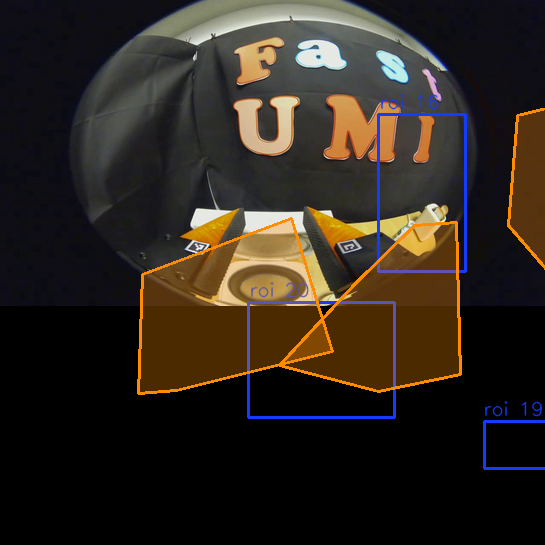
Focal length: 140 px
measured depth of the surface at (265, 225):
17.5 centimeters
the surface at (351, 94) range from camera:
46.7 centimeters
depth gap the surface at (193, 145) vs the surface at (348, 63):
33.8 centimeters
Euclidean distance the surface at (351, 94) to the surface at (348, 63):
19.7 centimeters
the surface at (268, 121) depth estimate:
64.0 centimeters
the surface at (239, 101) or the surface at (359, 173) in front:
the surface at (359, 173)
